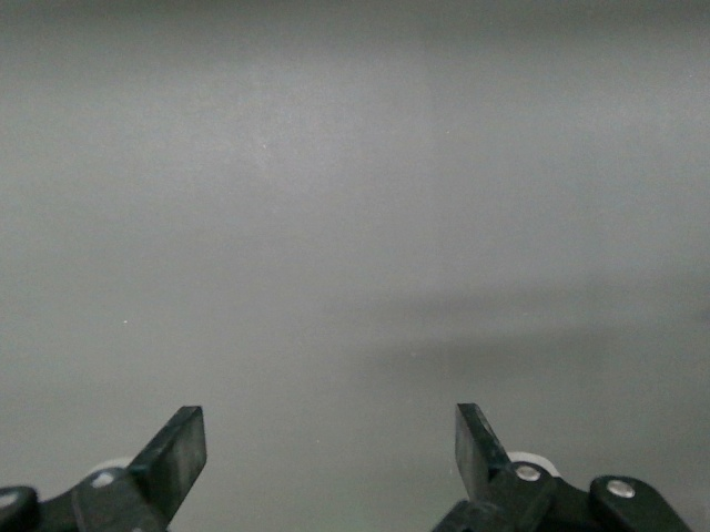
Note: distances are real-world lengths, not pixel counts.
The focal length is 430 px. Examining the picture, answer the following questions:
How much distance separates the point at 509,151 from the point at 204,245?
0.408m

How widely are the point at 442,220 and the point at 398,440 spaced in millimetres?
312

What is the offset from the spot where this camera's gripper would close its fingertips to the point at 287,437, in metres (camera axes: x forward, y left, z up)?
(0.439, 0.089, -0.172)

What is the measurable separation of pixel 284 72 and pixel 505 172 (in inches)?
11.81

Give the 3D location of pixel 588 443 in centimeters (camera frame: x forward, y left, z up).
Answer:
(59.7, -32.2, -24.3)

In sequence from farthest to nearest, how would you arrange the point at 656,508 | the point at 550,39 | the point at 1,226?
the point at 1,226
the point at 550,39
the point at 656,508

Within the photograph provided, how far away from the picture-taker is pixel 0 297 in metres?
0.577

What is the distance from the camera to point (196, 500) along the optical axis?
622mm

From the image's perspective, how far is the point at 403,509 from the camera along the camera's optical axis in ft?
2.031

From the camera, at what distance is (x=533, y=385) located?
0.584 m

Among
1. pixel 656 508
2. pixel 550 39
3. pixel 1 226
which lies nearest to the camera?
pixel 656 508

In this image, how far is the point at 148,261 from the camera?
56.6 cm

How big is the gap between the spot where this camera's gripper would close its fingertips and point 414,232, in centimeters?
41.3

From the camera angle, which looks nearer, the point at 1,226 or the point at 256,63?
the point at 256,63

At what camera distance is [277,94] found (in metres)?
0.528

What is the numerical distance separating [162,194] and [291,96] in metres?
0.207

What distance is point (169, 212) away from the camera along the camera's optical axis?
0.555 m

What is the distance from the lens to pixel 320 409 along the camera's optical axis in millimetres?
596

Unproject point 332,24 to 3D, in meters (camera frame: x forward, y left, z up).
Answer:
(0.514, 0.031, 0.296)

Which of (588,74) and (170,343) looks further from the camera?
(170,343)

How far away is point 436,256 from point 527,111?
8.27 inches

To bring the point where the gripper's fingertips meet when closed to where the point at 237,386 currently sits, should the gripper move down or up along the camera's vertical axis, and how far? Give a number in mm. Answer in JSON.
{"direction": "down", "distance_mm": 97}

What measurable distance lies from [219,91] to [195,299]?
0.268 m

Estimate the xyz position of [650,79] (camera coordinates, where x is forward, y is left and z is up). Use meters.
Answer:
(0.518, -0.355, 0.233)

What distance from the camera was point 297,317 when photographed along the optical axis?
0.575 metres

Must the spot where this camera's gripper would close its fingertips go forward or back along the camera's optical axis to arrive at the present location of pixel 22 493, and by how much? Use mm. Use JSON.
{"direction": "back", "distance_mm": 65}

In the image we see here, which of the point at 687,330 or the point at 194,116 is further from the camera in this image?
the point at 687,330
